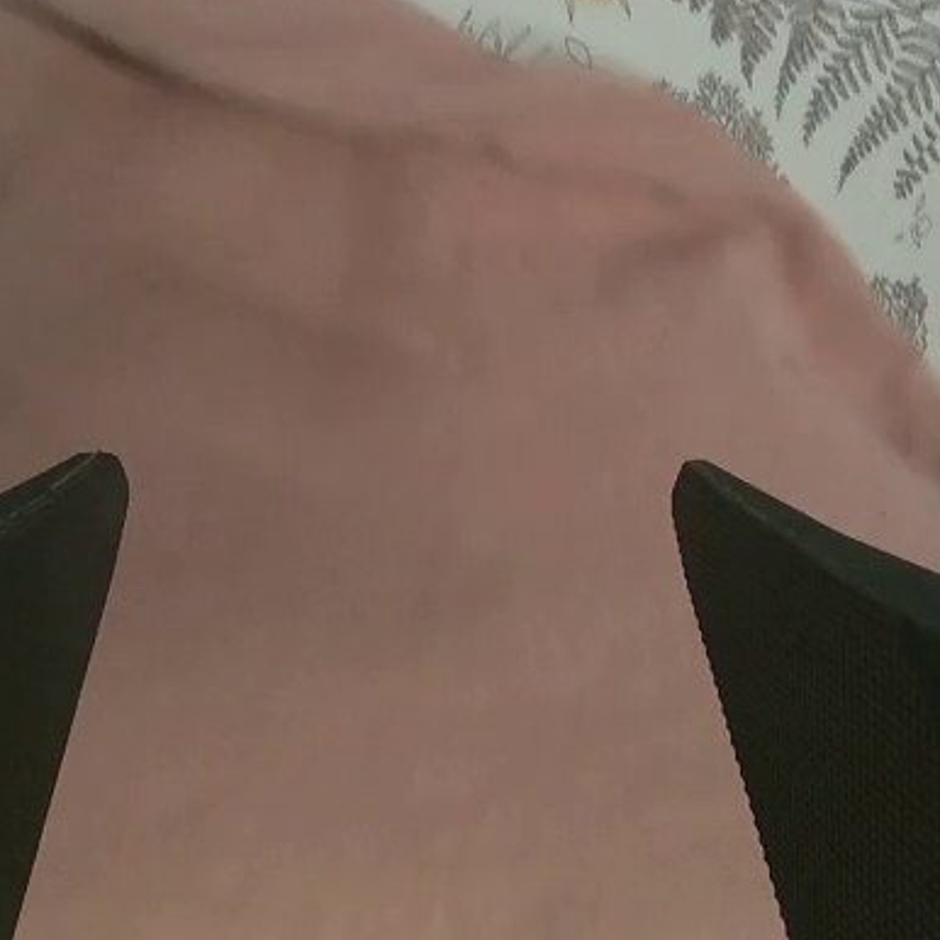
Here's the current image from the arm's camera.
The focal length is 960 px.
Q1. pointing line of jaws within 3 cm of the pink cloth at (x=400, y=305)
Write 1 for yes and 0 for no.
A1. 0

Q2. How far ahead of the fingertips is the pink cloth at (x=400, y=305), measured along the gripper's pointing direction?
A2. 8.1 cm

